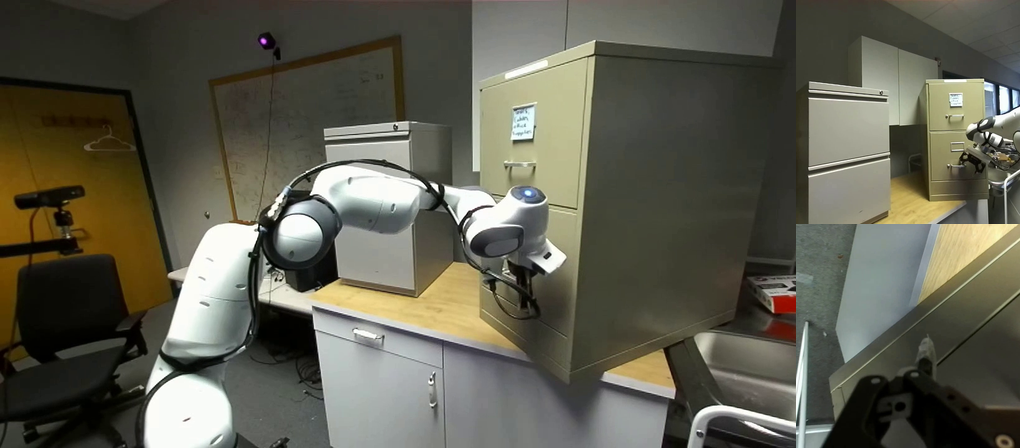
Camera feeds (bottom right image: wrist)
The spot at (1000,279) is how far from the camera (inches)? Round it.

Close to 10 inches.

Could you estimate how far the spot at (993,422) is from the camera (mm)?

The spot at (993,422) sits about 73 millimeters away.

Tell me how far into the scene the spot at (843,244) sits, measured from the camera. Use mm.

The spot at (843,244) sits about 994 millimeters away.

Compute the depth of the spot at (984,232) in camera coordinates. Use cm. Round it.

Roughly 32 centimeters from the viewpoint.

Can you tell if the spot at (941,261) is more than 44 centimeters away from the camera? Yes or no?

no

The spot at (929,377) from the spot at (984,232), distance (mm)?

About 289 millimeters, straight-line.

